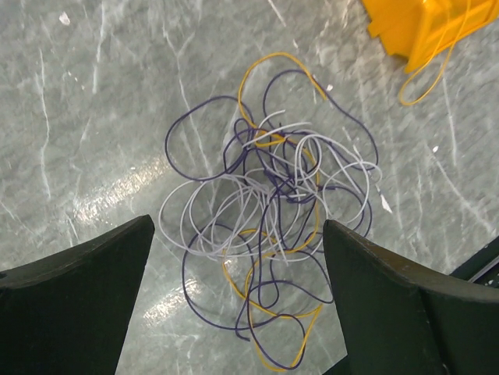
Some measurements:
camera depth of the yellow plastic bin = 11.0 in
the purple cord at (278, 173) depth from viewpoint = 12.2 in
